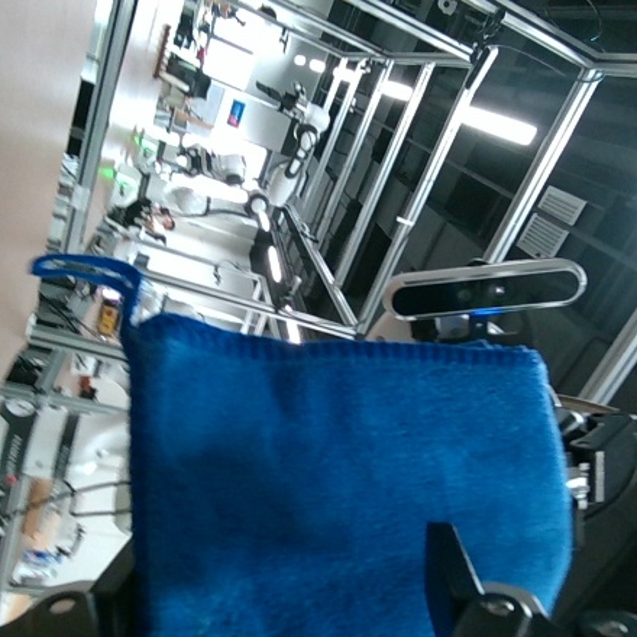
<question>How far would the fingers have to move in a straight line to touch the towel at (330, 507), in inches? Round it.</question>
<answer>The fingertips are 1in from the towel at (330, 507).</answer>
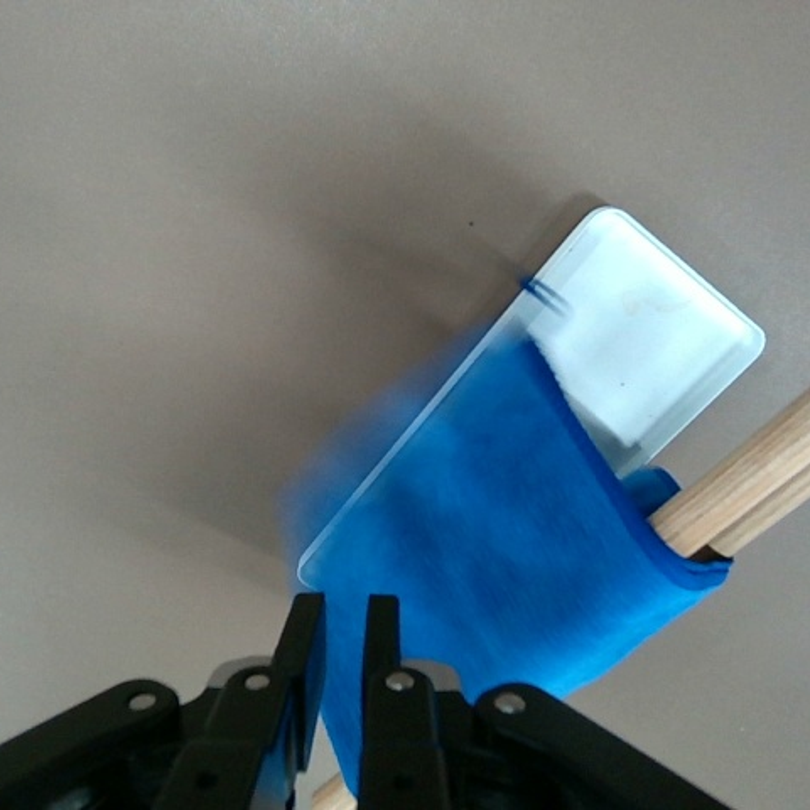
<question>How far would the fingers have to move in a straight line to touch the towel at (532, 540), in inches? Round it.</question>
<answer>The fingertips are 3in from the towel at (532, 540).</answer>
